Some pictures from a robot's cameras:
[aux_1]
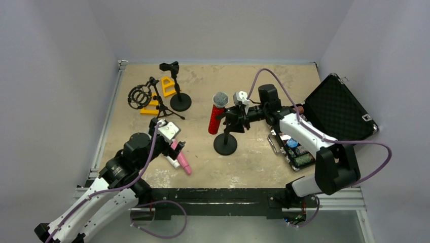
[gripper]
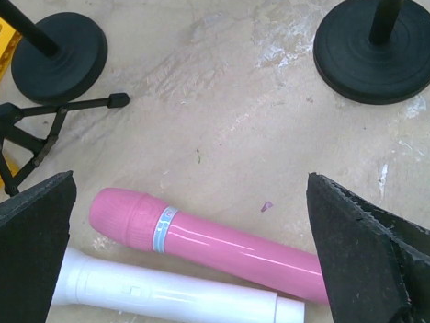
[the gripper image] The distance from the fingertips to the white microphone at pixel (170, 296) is 181 mm.
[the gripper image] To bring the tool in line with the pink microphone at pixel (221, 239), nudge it right.
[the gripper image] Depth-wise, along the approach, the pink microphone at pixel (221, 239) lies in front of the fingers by 48 mm.
